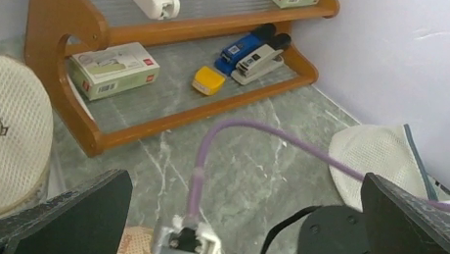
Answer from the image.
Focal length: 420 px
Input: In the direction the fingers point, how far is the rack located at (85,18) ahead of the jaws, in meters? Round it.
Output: 0.29 meters.
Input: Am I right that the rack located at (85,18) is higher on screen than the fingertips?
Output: Yes.
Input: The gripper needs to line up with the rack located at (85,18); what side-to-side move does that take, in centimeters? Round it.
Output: Left by 18 centimeters.
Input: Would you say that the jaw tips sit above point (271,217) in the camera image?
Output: Yes.
